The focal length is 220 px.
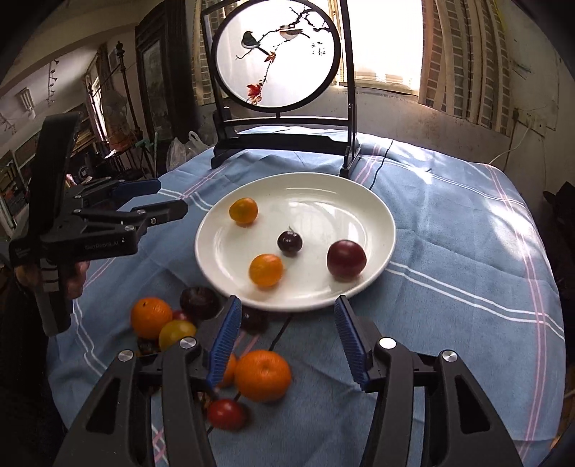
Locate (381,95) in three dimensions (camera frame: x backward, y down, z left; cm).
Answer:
(-80.8, -70.6, -43.8)

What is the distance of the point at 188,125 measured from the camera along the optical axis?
134.9cm

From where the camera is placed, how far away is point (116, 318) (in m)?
0.215

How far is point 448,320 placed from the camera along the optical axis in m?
0.180

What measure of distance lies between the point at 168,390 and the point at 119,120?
2.745 meters

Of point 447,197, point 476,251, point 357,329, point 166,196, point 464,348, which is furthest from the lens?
point 166,196

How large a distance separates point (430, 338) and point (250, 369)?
0.562ft

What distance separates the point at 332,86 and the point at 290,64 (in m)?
0.730

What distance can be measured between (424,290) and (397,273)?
0.039 m

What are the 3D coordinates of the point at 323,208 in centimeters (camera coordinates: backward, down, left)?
(-32.9, -5.4, -5.3)

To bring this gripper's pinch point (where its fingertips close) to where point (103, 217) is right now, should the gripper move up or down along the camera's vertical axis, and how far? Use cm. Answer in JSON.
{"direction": "up", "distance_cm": 5.6}

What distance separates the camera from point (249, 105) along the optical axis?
435 mm

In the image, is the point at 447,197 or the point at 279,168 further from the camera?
the point at 279,168

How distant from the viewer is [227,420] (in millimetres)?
124

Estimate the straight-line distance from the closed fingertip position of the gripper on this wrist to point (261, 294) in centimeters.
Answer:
10.5

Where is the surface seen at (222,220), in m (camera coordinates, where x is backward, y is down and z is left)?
(-0.317, -0.035, 0.098)

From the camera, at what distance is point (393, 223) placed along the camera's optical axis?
0.248 metres

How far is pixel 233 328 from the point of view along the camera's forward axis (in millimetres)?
105

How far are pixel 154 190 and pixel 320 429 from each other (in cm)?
29.1

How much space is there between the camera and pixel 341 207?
1.066 ft

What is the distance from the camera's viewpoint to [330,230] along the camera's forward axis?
0.966ft

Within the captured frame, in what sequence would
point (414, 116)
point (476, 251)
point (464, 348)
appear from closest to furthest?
point (464, 348) < point (476, 251) < point (414, 116)

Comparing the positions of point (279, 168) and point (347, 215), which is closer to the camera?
point (347, 215)

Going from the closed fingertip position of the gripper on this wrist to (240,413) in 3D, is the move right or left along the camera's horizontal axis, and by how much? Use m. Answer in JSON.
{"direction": "left", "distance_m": 0.039}

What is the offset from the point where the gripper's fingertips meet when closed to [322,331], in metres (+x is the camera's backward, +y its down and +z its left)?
(-0.069, 0.046, -0.030)

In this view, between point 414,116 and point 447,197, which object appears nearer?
point 447,197

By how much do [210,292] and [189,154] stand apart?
1260mm
